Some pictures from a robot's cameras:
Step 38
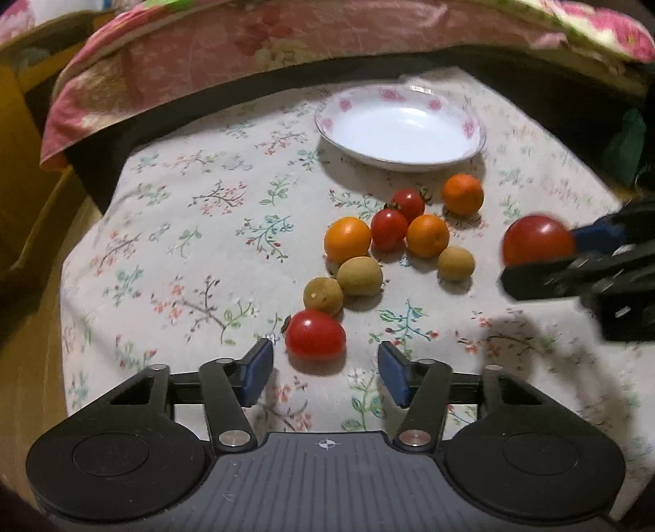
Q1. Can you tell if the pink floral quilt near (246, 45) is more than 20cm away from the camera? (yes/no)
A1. Yes.

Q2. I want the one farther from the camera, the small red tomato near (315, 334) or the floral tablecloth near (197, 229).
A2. floral tablecloth

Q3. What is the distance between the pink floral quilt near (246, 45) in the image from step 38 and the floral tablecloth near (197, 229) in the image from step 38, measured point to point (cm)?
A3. 27.4

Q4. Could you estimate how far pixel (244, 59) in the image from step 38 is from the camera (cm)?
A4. 32.3

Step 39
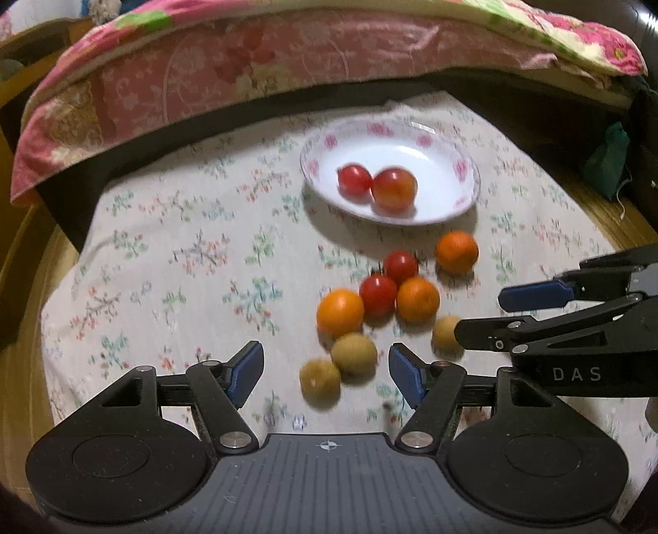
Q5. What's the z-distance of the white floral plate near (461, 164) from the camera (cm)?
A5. 29.5

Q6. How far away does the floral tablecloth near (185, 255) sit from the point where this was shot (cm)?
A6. 25.5

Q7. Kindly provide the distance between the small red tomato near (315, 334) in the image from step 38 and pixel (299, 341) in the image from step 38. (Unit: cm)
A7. 1.0

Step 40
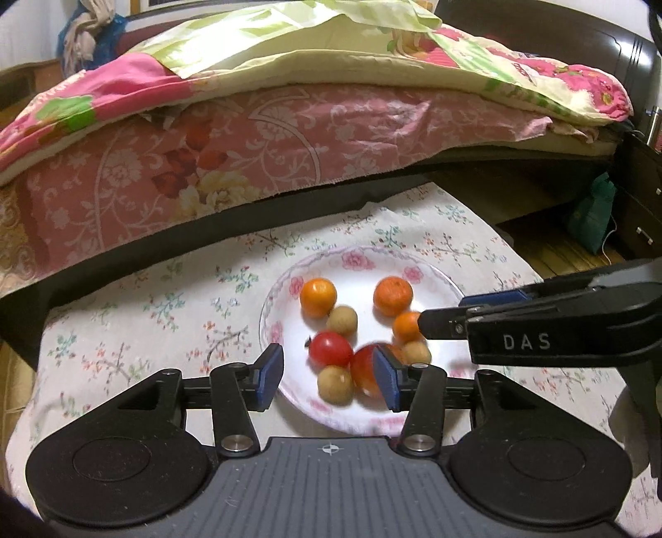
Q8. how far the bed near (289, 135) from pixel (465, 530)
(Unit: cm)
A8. 33.2

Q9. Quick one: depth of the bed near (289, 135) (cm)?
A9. 29.7

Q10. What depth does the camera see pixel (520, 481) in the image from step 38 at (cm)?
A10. 4.0

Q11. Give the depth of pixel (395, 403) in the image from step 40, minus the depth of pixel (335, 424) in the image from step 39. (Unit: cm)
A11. -7.5

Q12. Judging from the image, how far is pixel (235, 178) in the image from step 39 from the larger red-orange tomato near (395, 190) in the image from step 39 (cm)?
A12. 17.7

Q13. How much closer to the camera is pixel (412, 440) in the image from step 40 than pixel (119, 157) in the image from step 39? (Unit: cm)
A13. 25.1

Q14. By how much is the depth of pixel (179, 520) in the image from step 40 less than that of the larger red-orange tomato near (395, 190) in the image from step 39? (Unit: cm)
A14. 21.6

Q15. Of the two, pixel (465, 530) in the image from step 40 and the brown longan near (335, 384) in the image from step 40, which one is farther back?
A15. brown longan near (335, 384) in the image from step 40

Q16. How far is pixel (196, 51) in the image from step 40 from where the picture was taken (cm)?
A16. 22.7

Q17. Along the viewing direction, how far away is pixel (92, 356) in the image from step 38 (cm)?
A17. 17.9

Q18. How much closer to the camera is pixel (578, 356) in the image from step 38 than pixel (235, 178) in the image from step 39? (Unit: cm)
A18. 15.6

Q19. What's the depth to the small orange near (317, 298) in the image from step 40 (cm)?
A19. 25.4

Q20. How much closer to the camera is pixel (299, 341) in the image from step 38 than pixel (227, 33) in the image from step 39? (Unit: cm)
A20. 10.7

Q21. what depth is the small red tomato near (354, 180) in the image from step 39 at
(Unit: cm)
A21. 27.4

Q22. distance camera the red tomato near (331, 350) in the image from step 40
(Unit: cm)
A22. 22.6

